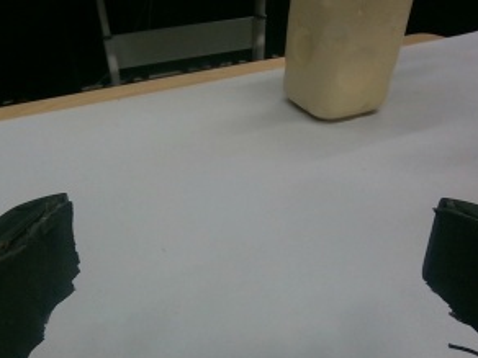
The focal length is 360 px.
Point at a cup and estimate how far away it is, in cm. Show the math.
Position in the image: (344, 56)
Edges: (285, 60), (396, 60)
Size in pixels = 396 - 285 = 111 px
Real size ~ 9.9 cm
Depth = focal length * real size / size in pixels = 360 * 9.9 / 111 = 32.1 cm
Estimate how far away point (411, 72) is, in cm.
44.0
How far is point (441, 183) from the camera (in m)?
0.257
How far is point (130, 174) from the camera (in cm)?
28.0
